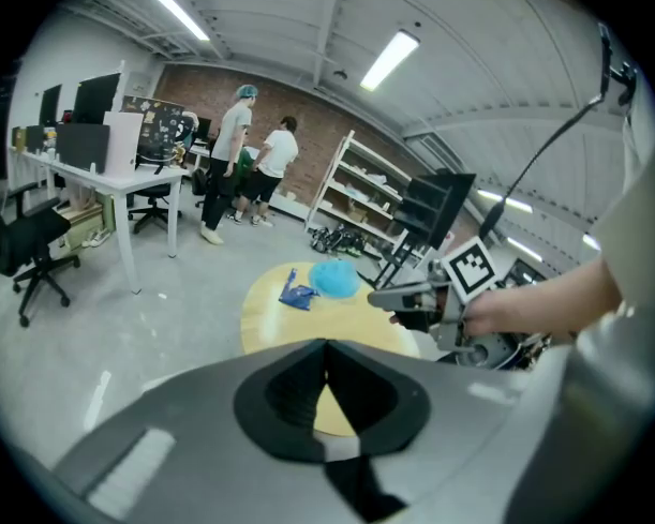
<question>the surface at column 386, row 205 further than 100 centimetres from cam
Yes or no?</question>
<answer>yes</answer>
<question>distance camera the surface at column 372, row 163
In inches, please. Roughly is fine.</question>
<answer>121</answer>
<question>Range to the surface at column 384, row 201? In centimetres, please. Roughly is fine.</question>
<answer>341</answer>
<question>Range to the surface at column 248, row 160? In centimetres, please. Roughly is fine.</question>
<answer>206</answer>
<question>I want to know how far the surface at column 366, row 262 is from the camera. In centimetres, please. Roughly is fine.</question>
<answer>325</answer>
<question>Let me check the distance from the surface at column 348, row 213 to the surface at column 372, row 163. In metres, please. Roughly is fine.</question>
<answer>1.28</answer>
